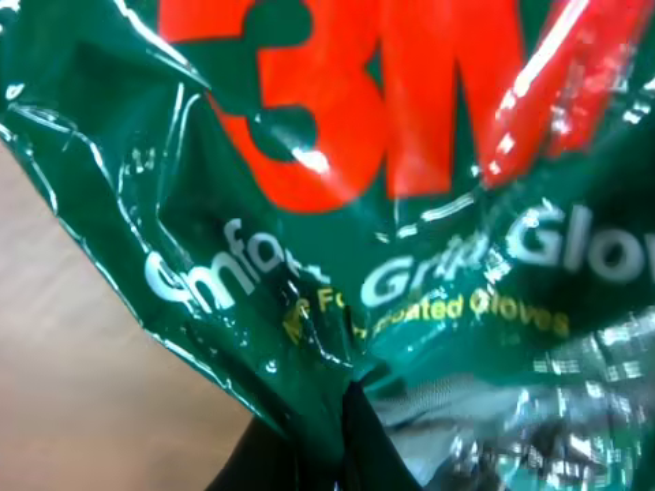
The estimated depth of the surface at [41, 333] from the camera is nine centimetres.
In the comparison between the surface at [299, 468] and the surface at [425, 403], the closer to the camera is the surface at [299, 468].
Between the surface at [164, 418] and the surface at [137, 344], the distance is two centimetres.
